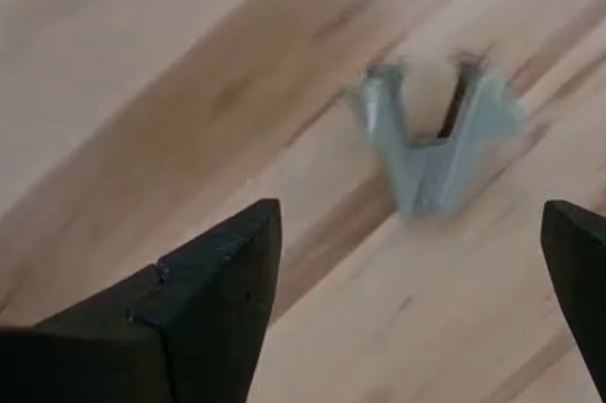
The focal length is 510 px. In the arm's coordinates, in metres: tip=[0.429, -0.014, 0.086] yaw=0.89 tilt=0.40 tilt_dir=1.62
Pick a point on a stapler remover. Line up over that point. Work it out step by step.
Stapler remover: pixel (435, 143)
Spot straight below the gripper: (331, 176)
Offset right in the image ≈ 0.032 m
Offset up in the image ≈ 0.013 m
Image right, in the arm's axes = (cos(yaw), sin(yaw)) = (cos(0.89), sin(0.89)) = (0.629, 0.777)
Image up, in the arm's axes = (-sin(yaw), cos(yaw)) = (-0.777, 0.629)
Move = offset right × image right + offset up × image up = 0.032 × (0.629, 0.777) + 0.013 × (-0.777, 0.629) = (0.010, 0.033) m
New position = tip + move = (0.429, -0.014) + (0.010, 0.033) = (0.439, 0.019) m
Distance to move = √(0.010² + 0.033²) = 0.034 m
Lined up before moving (within 0.02 m)? 0.034 ≥ 0.02, so no
